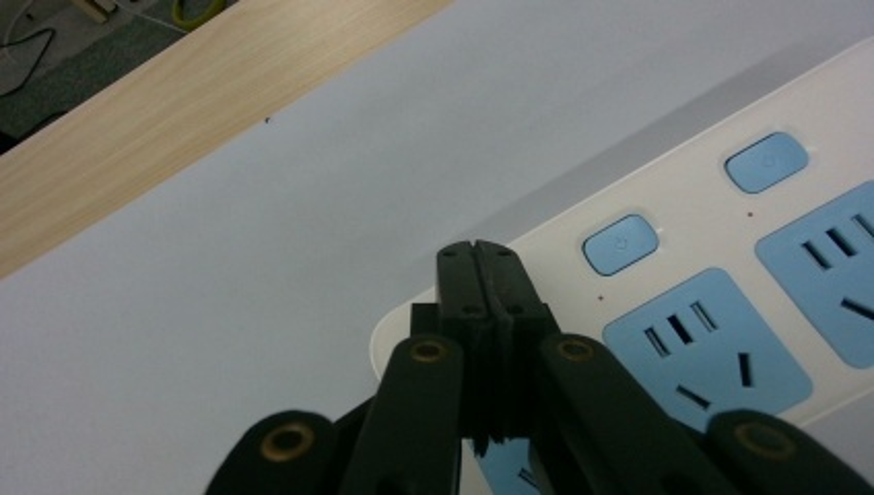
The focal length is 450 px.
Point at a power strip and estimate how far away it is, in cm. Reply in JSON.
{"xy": [720, 269], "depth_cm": 10.9}
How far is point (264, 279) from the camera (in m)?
0.173
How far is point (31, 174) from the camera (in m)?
0.248
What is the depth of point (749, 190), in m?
0.112
